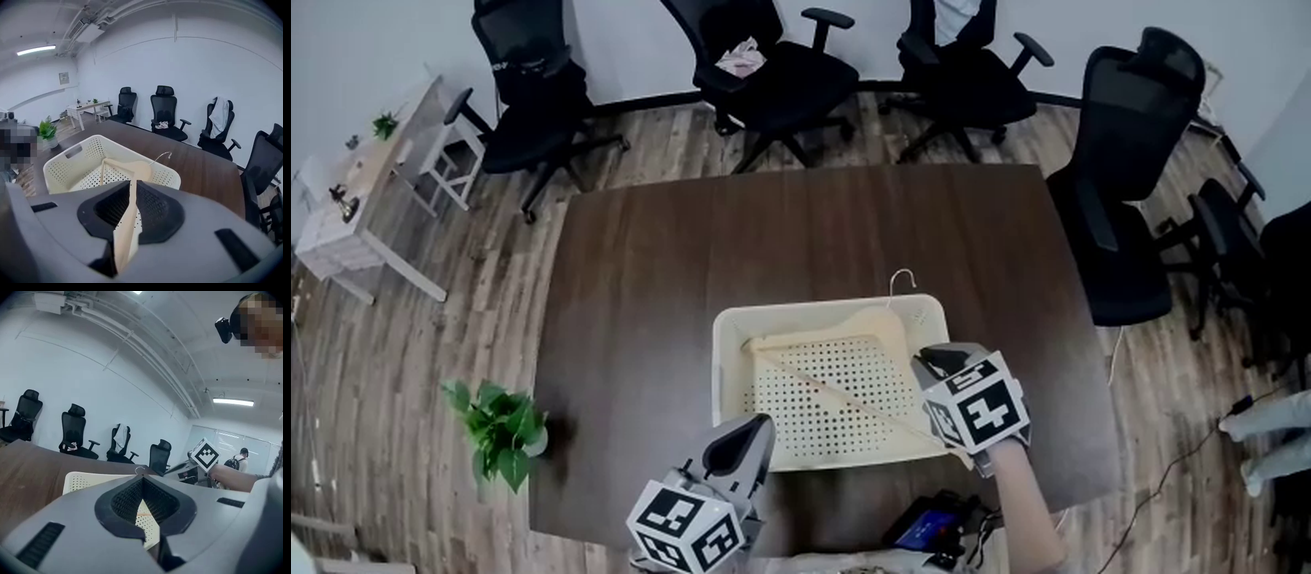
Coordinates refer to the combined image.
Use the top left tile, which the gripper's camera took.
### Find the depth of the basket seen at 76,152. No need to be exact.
1 foot

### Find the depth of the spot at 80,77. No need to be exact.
9 feet

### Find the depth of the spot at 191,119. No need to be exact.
5 feet

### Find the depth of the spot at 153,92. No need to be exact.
5 feet

